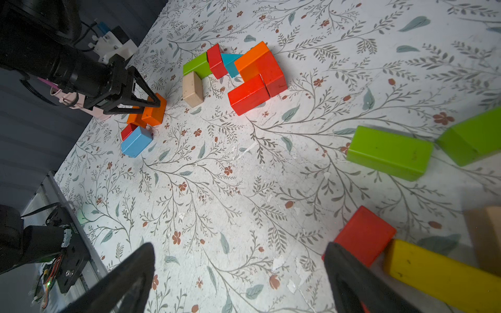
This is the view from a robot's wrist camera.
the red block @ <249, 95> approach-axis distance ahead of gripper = 22 cm.
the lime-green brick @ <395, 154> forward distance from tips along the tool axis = 8 cm.
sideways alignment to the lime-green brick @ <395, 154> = Right by 14 cm.
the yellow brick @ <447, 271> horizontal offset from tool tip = Right by 15 cm.
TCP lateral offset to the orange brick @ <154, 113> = Left by 19 cm.
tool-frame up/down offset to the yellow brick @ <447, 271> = Down by 4 cm.
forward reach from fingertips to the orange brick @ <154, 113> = 31 cm.
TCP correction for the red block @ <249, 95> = Right by 1 cm / up by 4 cm.
